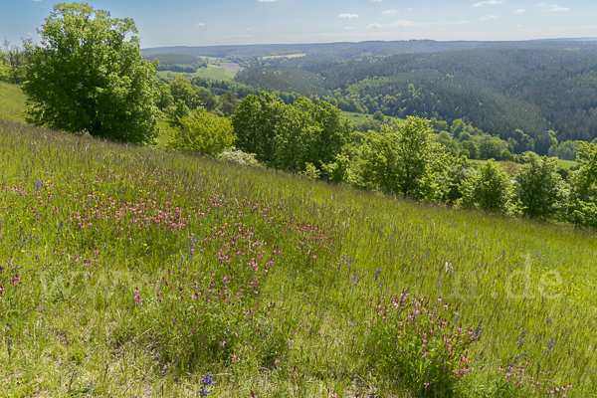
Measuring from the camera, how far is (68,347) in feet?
7.49

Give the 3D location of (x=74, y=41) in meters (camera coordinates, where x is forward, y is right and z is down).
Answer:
(19.27, -14.26, -10.02)

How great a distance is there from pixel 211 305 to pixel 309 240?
6.53ft

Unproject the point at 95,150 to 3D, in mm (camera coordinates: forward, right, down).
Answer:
(6797, -4561, -1082)

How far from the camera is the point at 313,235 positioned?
4.57 meters

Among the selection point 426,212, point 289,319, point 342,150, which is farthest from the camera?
point 342,150

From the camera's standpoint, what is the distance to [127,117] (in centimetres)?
2227

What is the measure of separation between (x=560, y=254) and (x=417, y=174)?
904 inches

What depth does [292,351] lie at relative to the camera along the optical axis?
2543 millimetres

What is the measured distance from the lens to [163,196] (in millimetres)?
4676

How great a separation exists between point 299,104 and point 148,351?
49.1 metres

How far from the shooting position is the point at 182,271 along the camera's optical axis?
2.92m

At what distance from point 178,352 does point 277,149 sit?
152 feet

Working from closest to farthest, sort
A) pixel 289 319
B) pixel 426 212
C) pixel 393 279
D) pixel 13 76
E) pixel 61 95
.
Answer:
pixel 289 319
pixel 393 279
pixel 426 212
pixel 61 95
pixel 13 76

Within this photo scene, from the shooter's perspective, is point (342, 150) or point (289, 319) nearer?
point (289, 319)

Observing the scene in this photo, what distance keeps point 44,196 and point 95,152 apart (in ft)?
9.24

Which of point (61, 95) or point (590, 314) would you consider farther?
point (61, 95)

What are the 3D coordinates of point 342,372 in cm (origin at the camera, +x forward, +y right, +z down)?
(250, 37, 143)

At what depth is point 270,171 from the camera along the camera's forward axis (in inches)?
427

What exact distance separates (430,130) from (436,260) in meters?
27.3

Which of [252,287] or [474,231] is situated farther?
[474,231]

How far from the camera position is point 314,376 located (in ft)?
7.97

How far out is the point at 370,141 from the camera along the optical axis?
3912cm
